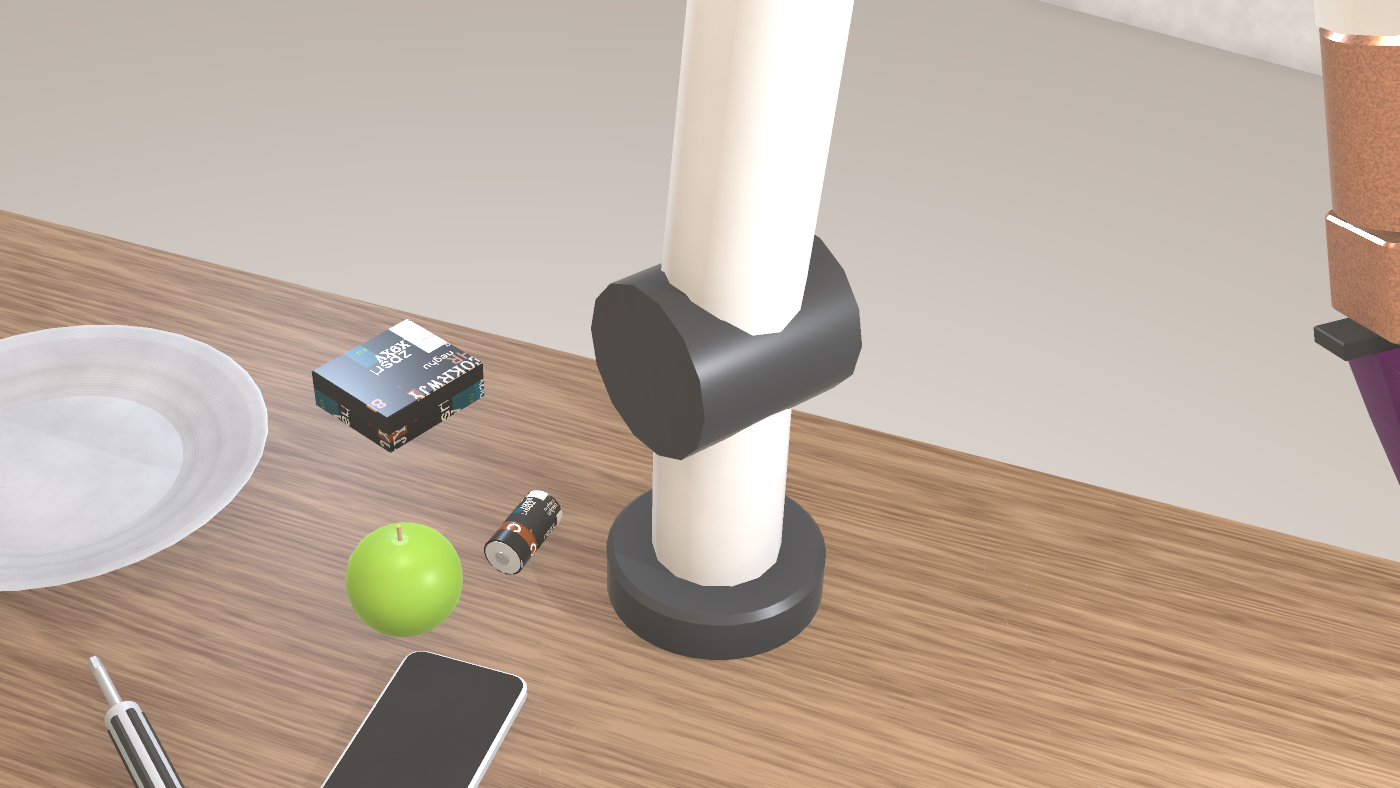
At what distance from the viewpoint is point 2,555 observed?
39.01 inches

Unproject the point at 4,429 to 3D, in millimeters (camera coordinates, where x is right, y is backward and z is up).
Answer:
(-447, -1087, -23)

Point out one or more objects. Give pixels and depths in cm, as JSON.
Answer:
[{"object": "battery", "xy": [523, 532], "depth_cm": 99.3}]

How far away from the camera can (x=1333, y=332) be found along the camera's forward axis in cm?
53.1

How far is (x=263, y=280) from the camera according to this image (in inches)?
48.77

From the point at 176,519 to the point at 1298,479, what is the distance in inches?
72.20

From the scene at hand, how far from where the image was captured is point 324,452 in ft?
3.56

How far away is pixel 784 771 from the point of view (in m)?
0.89

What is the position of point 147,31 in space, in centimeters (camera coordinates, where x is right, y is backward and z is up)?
(-113.0, -346.2, 74.2)

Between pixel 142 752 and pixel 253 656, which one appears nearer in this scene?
pixel 142 752

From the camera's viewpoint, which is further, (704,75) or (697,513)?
(697,513)

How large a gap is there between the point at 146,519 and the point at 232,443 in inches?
2.95

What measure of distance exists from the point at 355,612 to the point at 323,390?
215 mm

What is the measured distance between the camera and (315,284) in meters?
2.75

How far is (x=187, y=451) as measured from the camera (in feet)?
3.52

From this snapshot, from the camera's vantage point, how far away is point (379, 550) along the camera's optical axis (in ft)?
3.04

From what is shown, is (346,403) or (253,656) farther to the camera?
(346,403)

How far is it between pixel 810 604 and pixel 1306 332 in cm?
199.2
